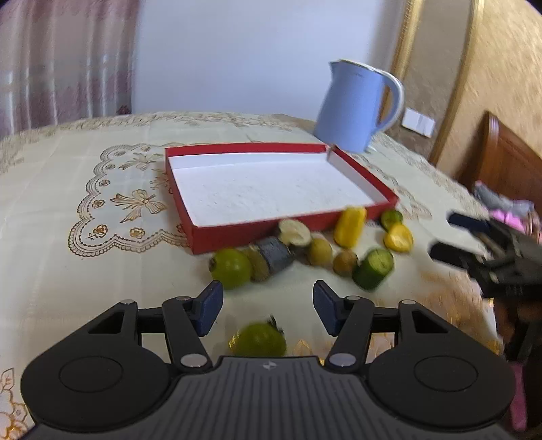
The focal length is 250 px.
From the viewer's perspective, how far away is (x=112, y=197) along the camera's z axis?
27.5 cm

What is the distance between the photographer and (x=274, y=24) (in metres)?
0.97

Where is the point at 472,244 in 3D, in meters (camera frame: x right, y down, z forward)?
(0.397, 0.038, 0.376)

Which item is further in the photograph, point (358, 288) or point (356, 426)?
point (358, 288)

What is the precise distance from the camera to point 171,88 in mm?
1102

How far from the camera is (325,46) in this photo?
3.295ft

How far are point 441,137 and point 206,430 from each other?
4.324 ft

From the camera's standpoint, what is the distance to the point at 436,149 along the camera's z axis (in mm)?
996

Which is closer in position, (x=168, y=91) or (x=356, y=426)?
(x=356, y=426)

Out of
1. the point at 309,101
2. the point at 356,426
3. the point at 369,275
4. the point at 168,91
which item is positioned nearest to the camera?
the point at 356,426

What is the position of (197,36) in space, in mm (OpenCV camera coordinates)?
(-350, -926, 953)

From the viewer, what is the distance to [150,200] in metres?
0.29

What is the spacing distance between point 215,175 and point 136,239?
161mm

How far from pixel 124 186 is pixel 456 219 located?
0.43m

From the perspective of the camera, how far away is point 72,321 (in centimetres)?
14.4

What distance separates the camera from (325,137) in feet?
2.00

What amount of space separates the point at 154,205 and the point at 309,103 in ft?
4.02

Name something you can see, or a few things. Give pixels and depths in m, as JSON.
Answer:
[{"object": "stemmed green fruit", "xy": [258, 340], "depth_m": 0.150}, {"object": "empty red tray", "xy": [210, 237], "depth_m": 0.227}]
